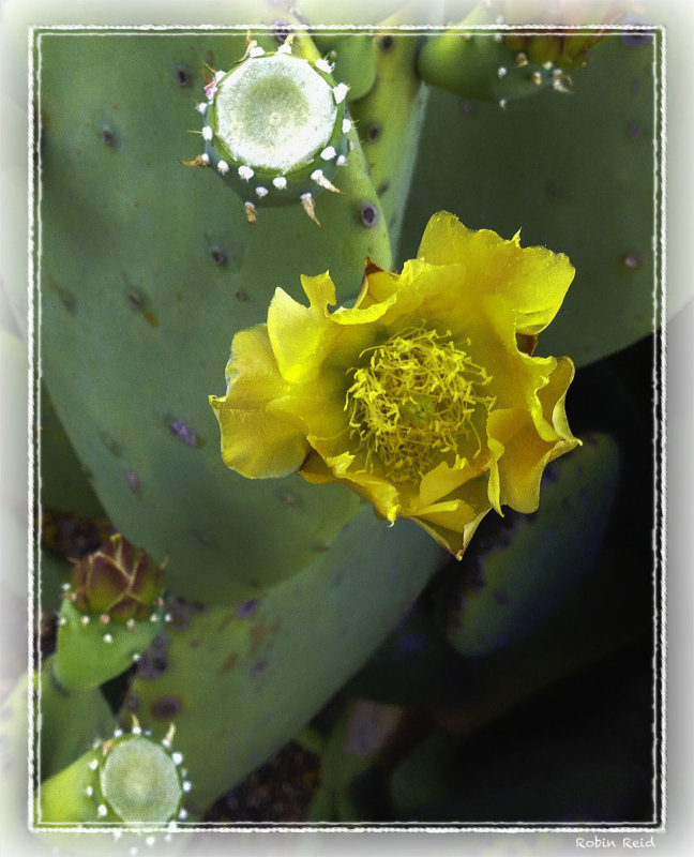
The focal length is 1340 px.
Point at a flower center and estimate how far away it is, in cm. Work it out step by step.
Position in the image: (417, 403)
Endpoints: (392, 480), (438, 333)
Size in the image = sqrt((438 - 392)^2 + (480 - 333)^2) = 154 px
True size: about 3.5 cm
Distance from the camera = focal length * true size / size in the image = 1340 * 3.5 / 154 = 30.5 cm
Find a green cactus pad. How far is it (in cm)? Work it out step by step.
Position in the image: (172, 305)
Endpoints: (125, 35), (228, 601)
Size in the image = sqrt((228 - 125)^2 + (601 - 35)^2) = 575 px
True size: about 16.4 cm
Distance from the camera = focal length * true size / size in the image = 1340 * 16.4 / 575 = 38.2 cm
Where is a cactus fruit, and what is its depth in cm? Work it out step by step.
Position in the image: (275, 128)
Endpoints: (254, 40), (284, 203)
Size in the image = sqrt((284 - 254)^2 + (203 - 40)^2) = 166 px
True size: about 3.6 cm
Distance from the camera = focal length * true size / size in the image = 1340 * 3.6 / 166 = 29.1 cm
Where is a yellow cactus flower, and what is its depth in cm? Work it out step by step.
Position in the image: (409, 382)
Endpoints: (223, 427), (570, 360)
Size in the image = sqrt((570 - 223)^2 + (427 - 360)^2) = 353 px
True size: about 7.8 cm
Distance from the camera = focal length * true size / size in the image = 1340 * 7.8 / 353 = 29.6 cm
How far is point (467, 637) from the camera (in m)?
0.53
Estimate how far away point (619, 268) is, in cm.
46.8
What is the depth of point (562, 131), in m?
0.45
